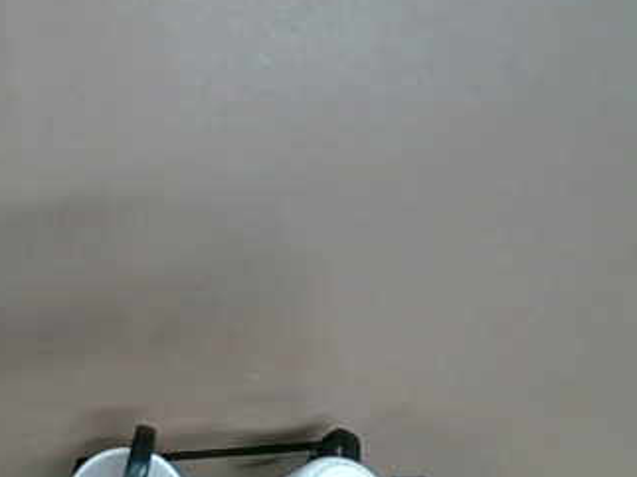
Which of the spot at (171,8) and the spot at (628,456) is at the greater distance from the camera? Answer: The spot at (628,456)
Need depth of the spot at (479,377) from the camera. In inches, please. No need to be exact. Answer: 27 in
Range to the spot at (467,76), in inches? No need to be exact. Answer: 25 in
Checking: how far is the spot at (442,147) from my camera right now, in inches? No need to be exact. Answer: 25 in
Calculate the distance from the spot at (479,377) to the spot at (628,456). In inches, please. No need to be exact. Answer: 6 in
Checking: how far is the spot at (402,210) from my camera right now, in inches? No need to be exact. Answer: 25 in
